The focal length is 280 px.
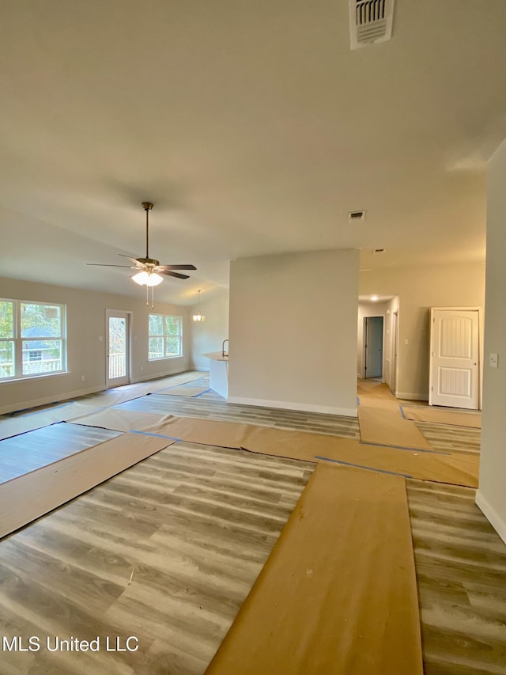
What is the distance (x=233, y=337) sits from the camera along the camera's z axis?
5.52 m

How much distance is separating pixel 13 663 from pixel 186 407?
4.07 m

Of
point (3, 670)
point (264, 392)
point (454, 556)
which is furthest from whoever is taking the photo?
point (264, 392)

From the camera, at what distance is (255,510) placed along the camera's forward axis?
227 cm

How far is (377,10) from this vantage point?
47.6 inches

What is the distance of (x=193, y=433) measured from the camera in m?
3.91

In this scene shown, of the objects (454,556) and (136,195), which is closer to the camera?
(454,556)

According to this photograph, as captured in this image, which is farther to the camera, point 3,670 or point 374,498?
point 374,498

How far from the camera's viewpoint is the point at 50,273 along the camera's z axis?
17.1 ft

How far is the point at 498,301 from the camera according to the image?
211cm

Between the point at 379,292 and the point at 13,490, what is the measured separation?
6.68m

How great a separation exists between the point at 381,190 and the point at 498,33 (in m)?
1.43

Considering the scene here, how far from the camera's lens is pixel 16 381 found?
16.7 ft

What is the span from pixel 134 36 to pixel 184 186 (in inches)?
54.3

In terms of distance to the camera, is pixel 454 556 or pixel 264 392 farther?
pixel 264 392

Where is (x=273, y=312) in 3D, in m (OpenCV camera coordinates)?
(0.39, -0.46, 5.23)

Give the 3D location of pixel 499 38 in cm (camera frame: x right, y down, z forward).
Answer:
(116, -141, 132)

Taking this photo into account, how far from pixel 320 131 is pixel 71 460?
3889 mm

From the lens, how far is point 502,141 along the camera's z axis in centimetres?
204

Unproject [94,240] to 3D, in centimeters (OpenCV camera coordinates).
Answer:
(-254, -156, 450)

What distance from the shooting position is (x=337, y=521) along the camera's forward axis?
7.04 feet

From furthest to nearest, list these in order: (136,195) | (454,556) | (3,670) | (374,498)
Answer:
1. (136,195)
2. (374,498)
3. (454,556)
4. (3,670)

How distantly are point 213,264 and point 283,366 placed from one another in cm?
264
